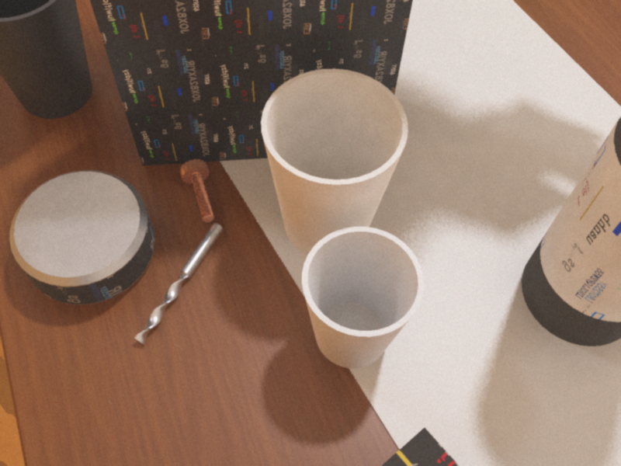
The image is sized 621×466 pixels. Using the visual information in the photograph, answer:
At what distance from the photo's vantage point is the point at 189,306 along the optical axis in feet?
1.45

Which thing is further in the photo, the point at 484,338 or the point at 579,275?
the point at 484,338

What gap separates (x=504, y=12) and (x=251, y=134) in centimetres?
26.0

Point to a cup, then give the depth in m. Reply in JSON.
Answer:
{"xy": [360, 293], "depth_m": 0.430}

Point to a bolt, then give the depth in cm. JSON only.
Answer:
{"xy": [197, 177], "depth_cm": 47.6}

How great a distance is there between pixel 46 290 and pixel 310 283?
170 mm

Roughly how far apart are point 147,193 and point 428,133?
0.691 ft

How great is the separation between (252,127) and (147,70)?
0.08 meters

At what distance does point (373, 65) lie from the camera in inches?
16.78

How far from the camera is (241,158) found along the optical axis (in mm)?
496

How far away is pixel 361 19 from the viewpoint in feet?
1.29

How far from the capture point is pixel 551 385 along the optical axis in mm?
420

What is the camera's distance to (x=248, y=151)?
1.605 ft

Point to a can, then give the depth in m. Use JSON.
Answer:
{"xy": [83, 237], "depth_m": 0.424}

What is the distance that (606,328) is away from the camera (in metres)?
0.41

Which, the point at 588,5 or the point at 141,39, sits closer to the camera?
the point at 141,39

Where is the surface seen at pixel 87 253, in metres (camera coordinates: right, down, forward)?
(-0.136, 0.013, 0.419)

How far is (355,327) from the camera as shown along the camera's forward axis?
1.414 feet

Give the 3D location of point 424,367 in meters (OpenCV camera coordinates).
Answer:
(0.070, 0.083, 0.423)

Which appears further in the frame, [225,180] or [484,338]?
[225,180]
